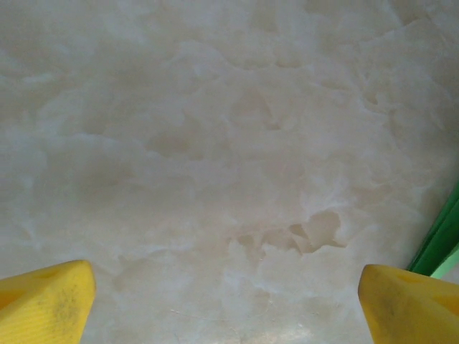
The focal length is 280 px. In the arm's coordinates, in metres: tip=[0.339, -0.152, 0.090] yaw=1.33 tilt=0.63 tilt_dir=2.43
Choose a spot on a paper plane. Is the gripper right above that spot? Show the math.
Paper plane: at (439, 240)
Spot straight below the gripper: (185, 244)
Offset right in the image ≈ 0.193 m
Offset up in the image ≈ -0.003 m
Image right, in the arm's axes = (cos(yaw), sin(yaw)) = (cos(1.33), sin(1.33)) = (0.238, 0.971)
Image up, in the arm's axes = (-sin(yaw), cos(yaw)) = (-0.971, 0.238)
Move = offset right × image right + offset up × image up = 0.193 × (0.238, 0.971) + (-0.003) × (-0.971, 0.238) = (0.049, 0.187) m
Goal = tip + move = (0.339, -0.152) + (0.049, 0.187) = (0.388, 0.035) m
Distance to move = √(0.049² + 0.187²) = 0.193 m
Lined up (within 0.02 m)? 0.193 ≥ 0.02, so no
